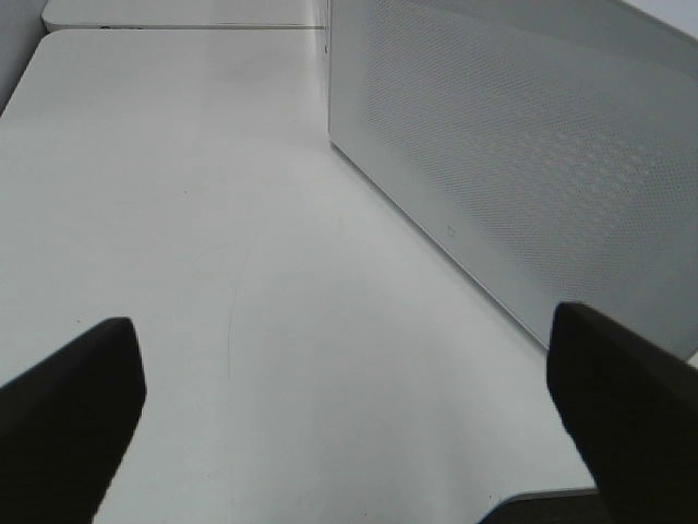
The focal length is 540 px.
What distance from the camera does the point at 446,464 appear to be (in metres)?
0.353

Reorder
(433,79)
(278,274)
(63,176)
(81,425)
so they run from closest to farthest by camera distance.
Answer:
(81,425)
(433,79)
(278,274)
(63,176)

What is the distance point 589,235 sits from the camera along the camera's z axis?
31.7cm

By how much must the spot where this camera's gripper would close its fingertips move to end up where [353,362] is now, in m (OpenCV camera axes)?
(0.005, 0.060, 0.276)

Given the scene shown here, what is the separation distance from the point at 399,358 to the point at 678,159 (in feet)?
0.740

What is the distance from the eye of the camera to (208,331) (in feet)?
1.347

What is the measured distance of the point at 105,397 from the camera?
4.08 inches

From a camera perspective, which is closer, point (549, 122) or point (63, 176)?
point (549, 122)

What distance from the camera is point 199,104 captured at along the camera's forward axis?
591 millimetres

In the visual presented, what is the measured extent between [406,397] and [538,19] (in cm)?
25.4

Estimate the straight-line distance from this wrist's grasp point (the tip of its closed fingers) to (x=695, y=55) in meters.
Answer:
0.210

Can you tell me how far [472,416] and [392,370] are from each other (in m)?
0.063

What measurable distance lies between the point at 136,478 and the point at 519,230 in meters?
0.295

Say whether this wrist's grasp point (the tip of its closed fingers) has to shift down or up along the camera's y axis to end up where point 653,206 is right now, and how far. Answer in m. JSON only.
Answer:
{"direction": "up", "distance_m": 0.047}

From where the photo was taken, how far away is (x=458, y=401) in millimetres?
381

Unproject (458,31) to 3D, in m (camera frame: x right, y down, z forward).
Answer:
(0.069, -0.128, 0.335)

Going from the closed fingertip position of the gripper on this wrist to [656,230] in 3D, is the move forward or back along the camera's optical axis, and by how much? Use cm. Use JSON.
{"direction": "forward", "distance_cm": 15.8}

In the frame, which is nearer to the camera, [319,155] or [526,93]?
[526,93]

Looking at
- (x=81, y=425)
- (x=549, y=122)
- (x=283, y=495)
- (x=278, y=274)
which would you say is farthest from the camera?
(x=278, y=274)

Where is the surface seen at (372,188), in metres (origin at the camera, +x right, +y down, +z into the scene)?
(0.024, -0.048, 0.516)

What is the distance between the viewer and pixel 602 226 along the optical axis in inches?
12.05

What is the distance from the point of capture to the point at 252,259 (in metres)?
0.456

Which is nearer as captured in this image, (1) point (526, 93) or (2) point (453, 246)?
(1) point (526, 93)

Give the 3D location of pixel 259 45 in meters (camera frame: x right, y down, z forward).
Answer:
(-0.109, -0.239, 0.672)

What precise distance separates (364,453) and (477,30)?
10.83 inches

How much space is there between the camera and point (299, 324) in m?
0.417

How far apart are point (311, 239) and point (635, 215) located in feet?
0.858
